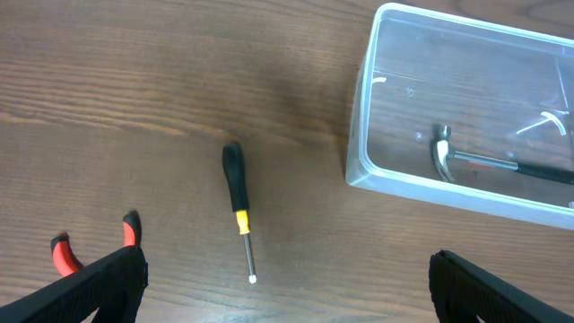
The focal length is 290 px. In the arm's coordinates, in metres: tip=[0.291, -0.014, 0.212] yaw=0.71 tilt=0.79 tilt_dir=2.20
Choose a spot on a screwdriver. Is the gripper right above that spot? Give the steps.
Screwdriver: at (234, 165)
Where the gripper would land: (269, 262)
Offset right in the picture ≈ -0.042 m
Offset up in the picture ≈ 0.101 m
Picture right, in the arm's axes = (cos(yaw), sin(yaw)) = (cos(0.71), sin(0.71)) = (0.758, 0.652)
Picture up, in the arm's axes = (-sin(yaw), cos(yaw)) = (-0.652, 0.758)
Move = offset right * picture right + offset up * picture up = -0.042 * (0.758, 0.652) + 0.101 * (-0.652, 0.758) = (-0.098, 0.049) m
New position = tip + move = (0.291, -0.014) + (-0.098, 0.049) = (0.193, 0.035) m
Length of the move = sqrt((-0.098)^2 + 0.049^2) = 0.110 m
Lined up (within 0.02 m)? 0.110 >= 0.02, so no
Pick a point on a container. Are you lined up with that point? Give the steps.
Container: at (467, 74)
Where the gripper would land: (269, 262)
Offset right in the picture ≈ 0.246 m
Offset up in the picture ≈ 0.231 m
Picture right, in the arm's axes = (cos(yaw), sin(yaw)) = (cos(0.71), sin(0.71)) = (0.758, 0.652)
Picture up, in the arm's axes = (-sin(yaw), cos(yaw)) = (-0.652, 0.758)
Move = offset right * picture right + offset up * picture up = 0.246 * (0.758, 0.652) + 0.231 * (-0.652, 0.758) = (0.036, 0.335) m
New position = tip + move = (0.291, -0.014) + (0.036, 0.335) = (0.327, 0.321) m
Length of the move = sqrt(0.036^2 + 0.335^2) = 0.337 m
Lined up (within 0.02 m)? 0.337 >= 0.02, so no
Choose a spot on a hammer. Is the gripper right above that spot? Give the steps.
Hammer: at (445, 152)
Where the gripper would land: (269, 262)
Offset right in the picture ≈ 0.205 m
Offset up in the picture ≈ 0.126 m
Picture right, in the arm's axes = (cos(yaw), sin(yaw)) = (cos(0.71), sin(0.71)) = (0.758, 0.652)
Picture up, in the arm's axes = (-sin(yaw), cos(yaw)) = (-0.652, 0.758)
Move = offset right * picture right + offset up * picture up = 0.205 * (0.758, 0.652) + 0.126 * (-0.652, 0.758) = (0.073, 0.229) m
New position = tip + move = (0.291, -0.014) + (0.073, 0.229) = (0.364, 0.215) m
Length of the move = sqrt(0.073^2 + 0.229^2) = 0.240 m
Lined up (within 0.02 m)? 0.240 >= 0.02, so no
